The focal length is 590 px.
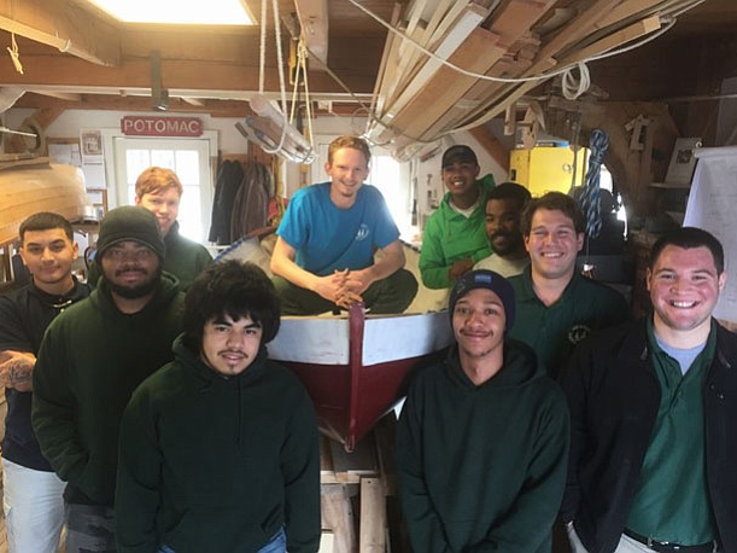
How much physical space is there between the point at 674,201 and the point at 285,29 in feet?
6.28

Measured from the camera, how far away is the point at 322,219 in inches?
80.8

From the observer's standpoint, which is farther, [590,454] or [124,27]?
[124,27]

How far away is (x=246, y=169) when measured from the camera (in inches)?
235

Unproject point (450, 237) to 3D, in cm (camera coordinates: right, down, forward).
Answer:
(31, -15, 225)

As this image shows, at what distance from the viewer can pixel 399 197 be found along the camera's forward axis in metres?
6.57

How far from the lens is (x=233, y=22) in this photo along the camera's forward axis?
2.11 m

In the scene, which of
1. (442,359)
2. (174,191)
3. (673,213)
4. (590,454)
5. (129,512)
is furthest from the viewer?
(673,213)

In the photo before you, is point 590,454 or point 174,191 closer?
point 590,454

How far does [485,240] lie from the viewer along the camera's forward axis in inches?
85.7

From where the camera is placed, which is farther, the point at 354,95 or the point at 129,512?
the point at 354,95

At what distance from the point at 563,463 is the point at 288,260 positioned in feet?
3.62

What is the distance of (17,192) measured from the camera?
271cm

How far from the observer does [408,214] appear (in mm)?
6408

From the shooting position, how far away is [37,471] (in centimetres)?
161

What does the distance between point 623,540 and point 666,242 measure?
696mm

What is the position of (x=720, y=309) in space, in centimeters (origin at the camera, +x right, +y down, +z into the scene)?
(108, 10, 181)

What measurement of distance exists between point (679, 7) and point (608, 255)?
2.22m

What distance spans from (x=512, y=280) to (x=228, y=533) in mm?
965

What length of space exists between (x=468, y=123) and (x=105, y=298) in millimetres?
1323

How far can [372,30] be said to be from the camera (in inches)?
92.7

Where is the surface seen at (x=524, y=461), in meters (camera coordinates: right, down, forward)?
(0.34, 0.41, 1.30)

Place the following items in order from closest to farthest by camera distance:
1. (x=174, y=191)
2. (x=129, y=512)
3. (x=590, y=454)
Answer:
(x=129, y=512) < (x=590, y=454) < (x=174, y=191)
